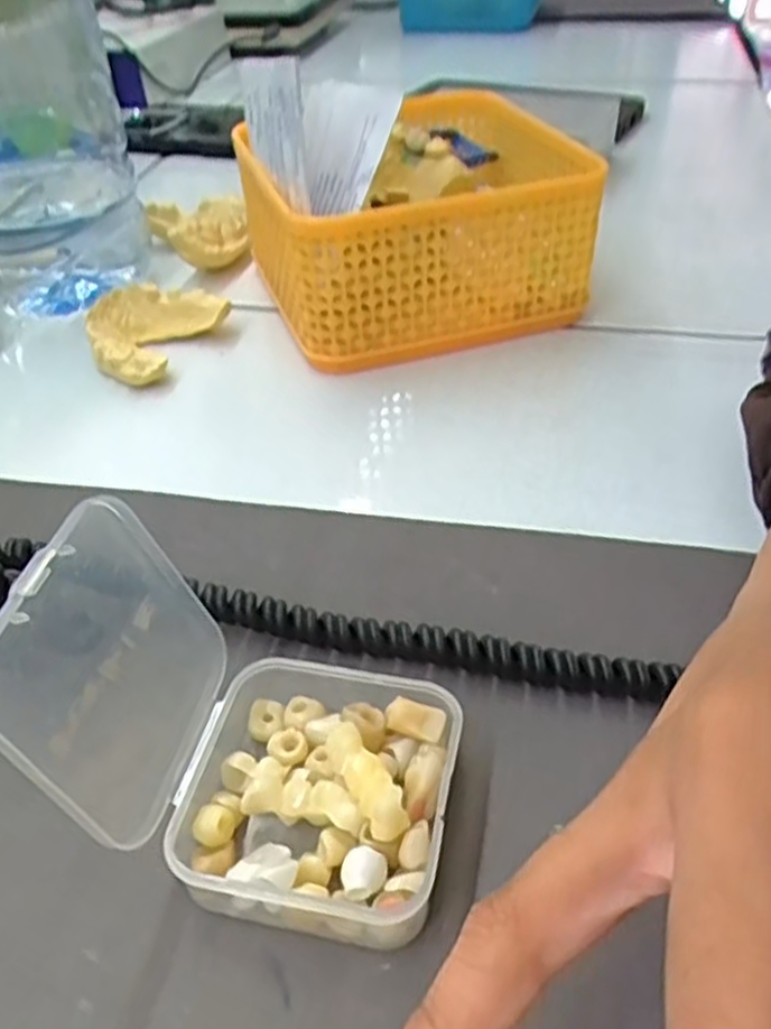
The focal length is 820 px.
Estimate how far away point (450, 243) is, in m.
0.334
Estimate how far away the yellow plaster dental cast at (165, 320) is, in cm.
34.4
